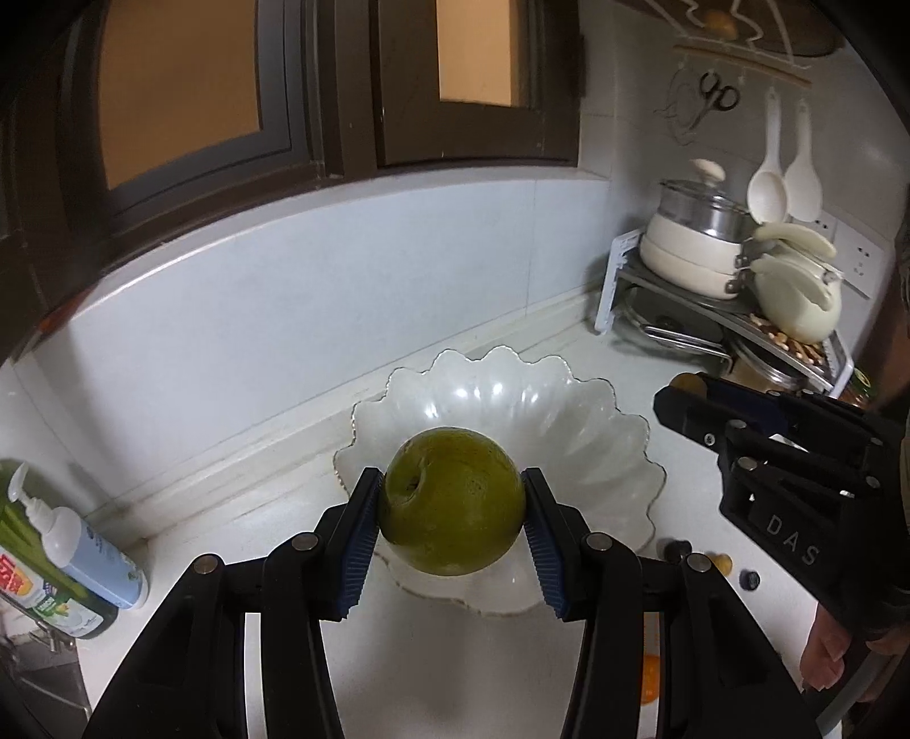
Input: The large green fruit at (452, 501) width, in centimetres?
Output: Approximately 4.3 cm.
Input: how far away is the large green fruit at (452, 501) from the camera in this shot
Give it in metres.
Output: Approximately 0.089 m.
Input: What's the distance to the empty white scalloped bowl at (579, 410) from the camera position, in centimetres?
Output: Approximately 35.9 cm.
